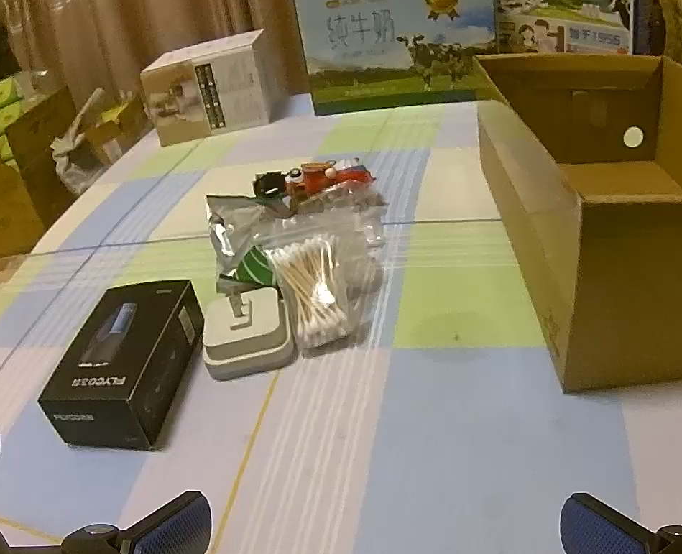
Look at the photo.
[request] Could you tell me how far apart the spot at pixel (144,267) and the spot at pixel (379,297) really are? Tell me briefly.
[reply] About 25.4 centimetres apart.
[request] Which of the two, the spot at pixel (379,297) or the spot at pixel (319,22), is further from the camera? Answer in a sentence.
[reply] The spot at pixel (319,22) sits farther back.
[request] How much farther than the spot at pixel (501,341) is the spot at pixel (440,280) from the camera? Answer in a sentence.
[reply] That's about 6.8 centimetres.
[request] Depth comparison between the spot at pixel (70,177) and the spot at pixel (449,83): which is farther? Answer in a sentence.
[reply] The spot at pixel (70,177), it's more distant.
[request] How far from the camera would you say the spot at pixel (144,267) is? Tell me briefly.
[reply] Approximately 51.8 centimetres.
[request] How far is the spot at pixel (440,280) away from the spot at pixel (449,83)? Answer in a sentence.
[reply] I get 43.8 centimetres.
